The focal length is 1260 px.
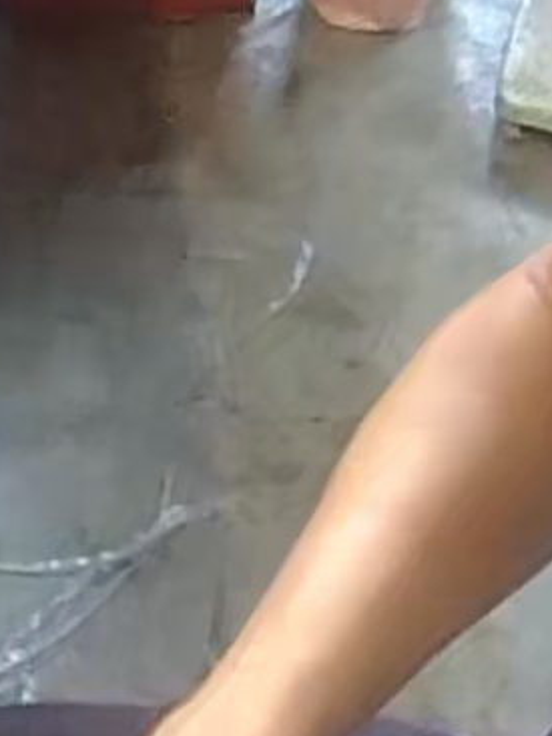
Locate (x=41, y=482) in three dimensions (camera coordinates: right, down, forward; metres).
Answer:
(-0.248, 0.120, 1.335)

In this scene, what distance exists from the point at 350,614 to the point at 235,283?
3.699ft

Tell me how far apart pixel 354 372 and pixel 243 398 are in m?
0.135

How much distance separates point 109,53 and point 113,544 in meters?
0.846

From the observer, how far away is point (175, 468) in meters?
1.350

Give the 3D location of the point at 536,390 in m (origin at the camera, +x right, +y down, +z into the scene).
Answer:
(0.085, 0.007, 0.418)

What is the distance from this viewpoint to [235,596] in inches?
50.77

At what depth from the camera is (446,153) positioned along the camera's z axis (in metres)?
1.596

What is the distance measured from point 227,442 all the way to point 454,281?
36.5cm

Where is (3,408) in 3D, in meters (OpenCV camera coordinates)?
(-0.291, 0.042, 1.342)

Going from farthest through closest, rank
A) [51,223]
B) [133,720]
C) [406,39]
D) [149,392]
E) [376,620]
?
[406,39]
[51,223]
[149,392]
[133,720]
[376,620]

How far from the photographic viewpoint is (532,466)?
0.427 m

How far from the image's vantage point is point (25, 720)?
743 mm

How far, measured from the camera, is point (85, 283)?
4.821ft

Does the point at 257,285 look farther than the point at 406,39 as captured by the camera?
No

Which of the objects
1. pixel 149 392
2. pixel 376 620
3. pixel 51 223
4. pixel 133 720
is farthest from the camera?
pixel 51 223

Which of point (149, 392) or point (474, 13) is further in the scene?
point (474, 13)

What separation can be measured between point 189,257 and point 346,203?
21.2cm

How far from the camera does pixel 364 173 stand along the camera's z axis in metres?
1.580

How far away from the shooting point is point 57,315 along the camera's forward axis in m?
1.404

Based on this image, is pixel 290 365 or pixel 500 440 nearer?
pixel 500 440

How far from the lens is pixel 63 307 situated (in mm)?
1413

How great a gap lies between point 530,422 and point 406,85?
1.326m
